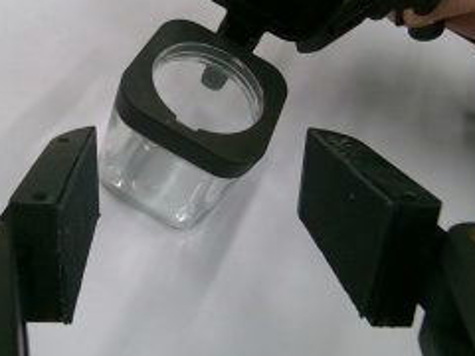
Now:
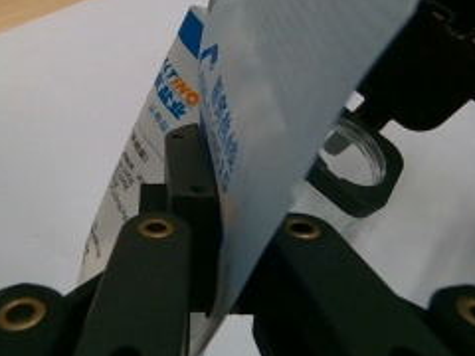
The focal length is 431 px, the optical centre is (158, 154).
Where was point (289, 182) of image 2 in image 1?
on the gripper
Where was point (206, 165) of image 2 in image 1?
on the gripper
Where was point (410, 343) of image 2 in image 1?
on the gripper
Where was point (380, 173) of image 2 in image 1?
[259, 106]
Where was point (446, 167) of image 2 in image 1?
[359, 76]
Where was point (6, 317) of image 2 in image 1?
on the gripper
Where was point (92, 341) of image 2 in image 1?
on the gripper
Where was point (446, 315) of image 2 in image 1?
on the gripper
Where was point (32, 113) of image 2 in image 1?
out of view
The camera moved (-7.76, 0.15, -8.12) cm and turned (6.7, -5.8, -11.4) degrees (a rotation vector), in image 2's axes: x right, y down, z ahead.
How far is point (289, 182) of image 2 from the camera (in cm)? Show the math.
Same point in image 1: it moves with the camera, so can't triangulate
Estimated depth ~ 6.7 cm
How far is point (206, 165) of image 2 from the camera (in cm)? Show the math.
Same point in image 1: it moves with the camera, so can't triangulate
Estimated depth ~ 9.5 cm
